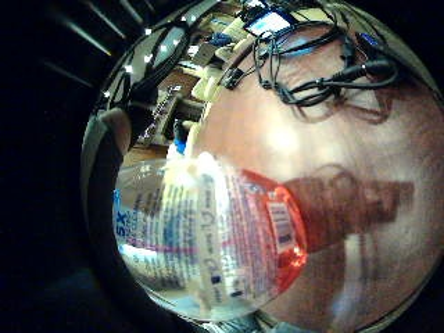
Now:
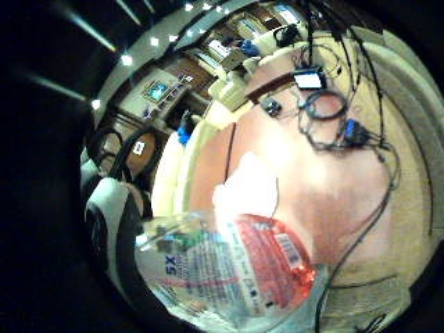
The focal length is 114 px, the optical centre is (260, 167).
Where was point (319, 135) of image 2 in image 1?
[304, 79]
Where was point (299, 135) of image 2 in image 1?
[265, 95]
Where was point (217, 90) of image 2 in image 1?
[202, 90]
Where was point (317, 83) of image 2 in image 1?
[282, 24]
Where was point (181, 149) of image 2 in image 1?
[178, 159]
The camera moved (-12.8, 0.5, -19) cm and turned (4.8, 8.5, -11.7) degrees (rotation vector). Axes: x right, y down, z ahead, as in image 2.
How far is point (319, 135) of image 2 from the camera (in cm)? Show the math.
In image 1: (304, 79)
Lens distortion: too large to triangulate
Depth by eye ≈ 32.8 cm
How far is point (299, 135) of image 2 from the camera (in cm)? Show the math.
In image 1: (265, 95)
Lens distortion: too large to triangulate
Depth by eye ≈ 37.6 cm
